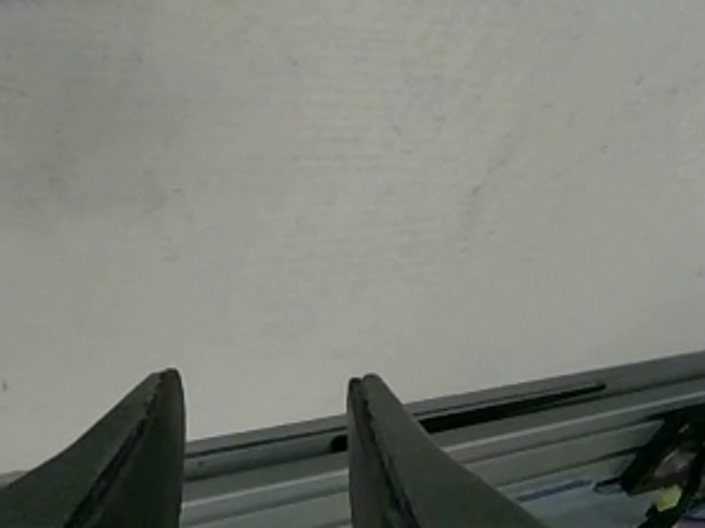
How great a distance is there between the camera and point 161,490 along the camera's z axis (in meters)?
0.116

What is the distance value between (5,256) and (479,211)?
15.0 cm

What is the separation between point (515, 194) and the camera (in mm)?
310

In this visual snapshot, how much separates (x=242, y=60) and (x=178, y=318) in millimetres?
87

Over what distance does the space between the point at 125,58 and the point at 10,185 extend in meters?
0.041

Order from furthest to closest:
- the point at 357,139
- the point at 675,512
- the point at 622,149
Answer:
the point at 675,512 → the point at 622,149 → the point at 357,139

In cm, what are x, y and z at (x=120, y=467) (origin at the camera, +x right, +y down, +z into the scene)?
(-2.5, 2.2, 10.1)

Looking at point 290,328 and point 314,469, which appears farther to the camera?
point 314,469

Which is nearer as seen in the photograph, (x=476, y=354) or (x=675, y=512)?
(x=476, y=354)

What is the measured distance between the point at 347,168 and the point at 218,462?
137 mm

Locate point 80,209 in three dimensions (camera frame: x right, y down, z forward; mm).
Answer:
(-68, -14, 231)

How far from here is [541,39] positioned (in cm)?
26.4

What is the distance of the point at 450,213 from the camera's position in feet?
0.985

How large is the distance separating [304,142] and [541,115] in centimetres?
8.0

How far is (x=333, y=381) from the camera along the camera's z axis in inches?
13.25

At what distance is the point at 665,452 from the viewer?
522mm

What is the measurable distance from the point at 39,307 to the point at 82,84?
0.069 meters

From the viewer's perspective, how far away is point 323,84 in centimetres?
24.0

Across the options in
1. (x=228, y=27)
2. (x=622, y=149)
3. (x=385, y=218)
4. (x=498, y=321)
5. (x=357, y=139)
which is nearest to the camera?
(x=228, y=27)

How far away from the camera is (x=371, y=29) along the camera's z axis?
235mm

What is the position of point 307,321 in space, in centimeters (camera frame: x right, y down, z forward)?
(-1.5, 1.9, 30.6)

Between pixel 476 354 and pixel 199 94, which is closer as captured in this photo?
pixel 199 94

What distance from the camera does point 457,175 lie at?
11.41 inches
